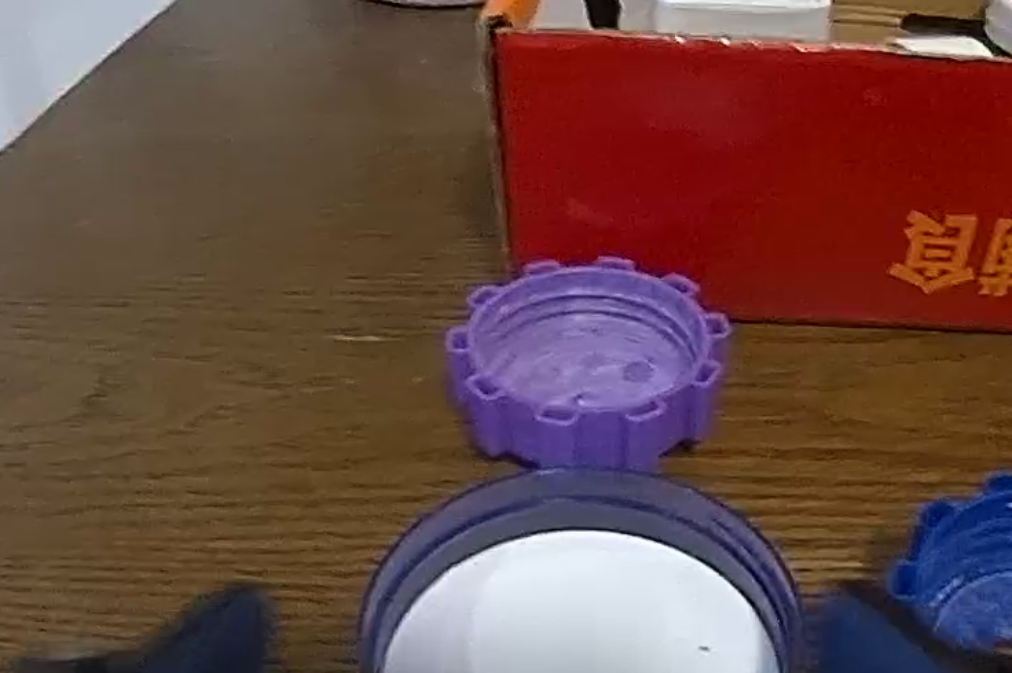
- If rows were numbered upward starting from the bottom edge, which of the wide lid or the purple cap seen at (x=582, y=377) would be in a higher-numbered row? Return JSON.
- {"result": "the purple cap"}
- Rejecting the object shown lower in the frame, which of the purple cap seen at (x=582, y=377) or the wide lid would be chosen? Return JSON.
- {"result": "the purple cap"}
